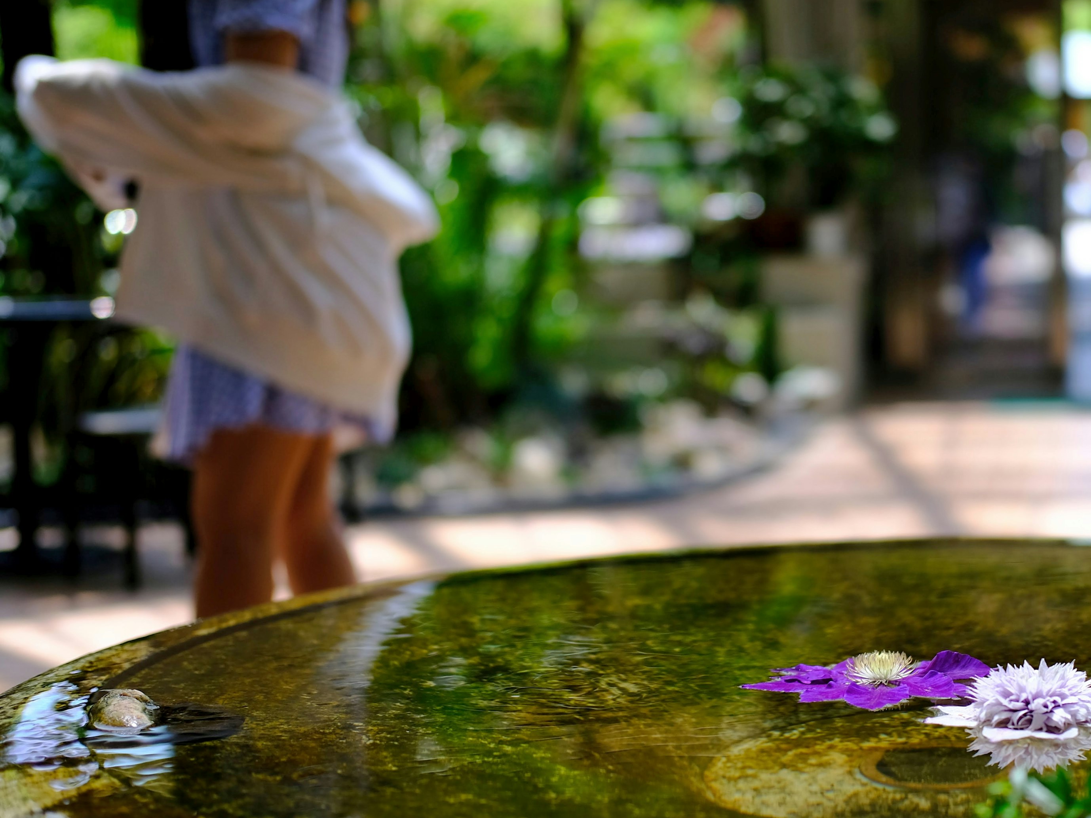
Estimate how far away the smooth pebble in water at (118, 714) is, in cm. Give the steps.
Edges: (87, 709), (158, 711)
True span ≈ 4.1 cm
Span in the image = √((158 - 87)² + (711 - 709)²) = 71 px
Focal length ≈ 1670 px
Depth = focal length · true span / span in the image = 1670 · 4.1 / 71 = 96.4 cm
